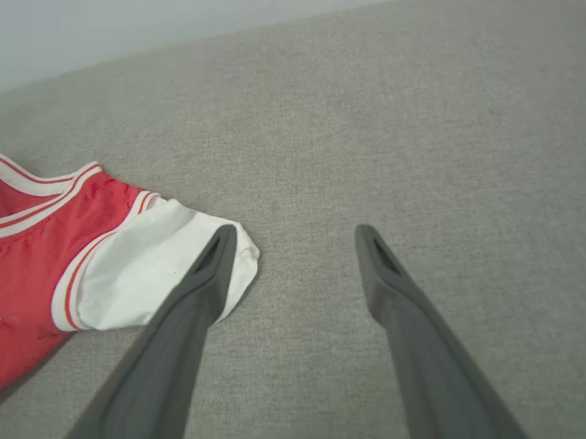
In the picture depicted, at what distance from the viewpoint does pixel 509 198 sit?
7.51 inches

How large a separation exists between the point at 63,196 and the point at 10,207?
49 mm

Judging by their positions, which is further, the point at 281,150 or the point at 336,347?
the point at 281,150

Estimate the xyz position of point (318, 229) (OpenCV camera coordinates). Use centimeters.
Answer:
(1.7, 0.7, 20.1)

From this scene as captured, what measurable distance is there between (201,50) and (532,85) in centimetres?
34.7

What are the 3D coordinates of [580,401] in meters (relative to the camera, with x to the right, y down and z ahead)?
(0.141, 0.089, 0.138)

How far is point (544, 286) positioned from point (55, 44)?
2.643ft

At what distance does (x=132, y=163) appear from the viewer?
263 mm

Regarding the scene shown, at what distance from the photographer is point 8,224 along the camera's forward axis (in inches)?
9.14

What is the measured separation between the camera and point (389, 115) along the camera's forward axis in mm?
239

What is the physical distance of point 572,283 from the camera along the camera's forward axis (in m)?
0.163

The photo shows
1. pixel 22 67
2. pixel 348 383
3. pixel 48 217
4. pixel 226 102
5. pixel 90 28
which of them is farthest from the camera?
pixel 22 67

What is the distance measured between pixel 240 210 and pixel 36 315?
14.9 centimetres

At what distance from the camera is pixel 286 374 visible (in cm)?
16.7

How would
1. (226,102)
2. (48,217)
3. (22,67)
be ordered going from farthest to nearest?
1. (22,67)
2. (226,102)
3. (48,217)

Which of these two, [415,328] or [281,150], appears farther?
[281,150]

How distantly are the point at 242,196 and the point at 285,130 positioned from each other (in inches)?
2.75

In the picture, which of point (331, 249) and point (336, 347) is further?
point (331, 249)

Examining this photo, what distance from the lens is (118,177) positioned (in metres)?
0.257

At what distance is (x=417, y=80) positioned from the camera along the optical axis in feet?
0.837

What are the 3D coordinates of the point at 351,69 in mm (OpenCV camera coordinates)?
(55, -142, 277)

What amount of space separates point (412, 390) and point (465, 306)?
0.400 ft

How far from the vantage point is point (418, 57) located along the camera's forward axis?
0.272 meters
